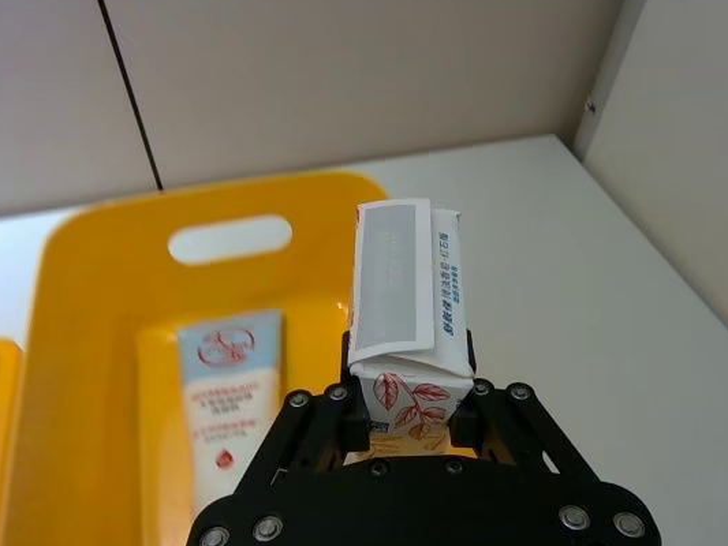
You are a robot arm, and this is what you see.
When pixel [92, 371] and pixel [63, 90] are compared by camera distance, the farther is pixel [63, 90].
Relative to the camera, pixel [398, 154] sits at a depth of 512 millimetres.
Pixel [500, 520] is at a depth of 105 millimetres.
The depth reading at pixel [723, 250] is 413 millimetres.
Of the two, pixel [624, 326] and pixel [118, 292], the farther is pixel [624, 326].
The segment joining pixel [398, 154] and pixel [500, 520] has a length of 438 millimetres.
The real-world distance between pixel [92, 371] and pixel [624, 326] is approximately 360 millimetres.
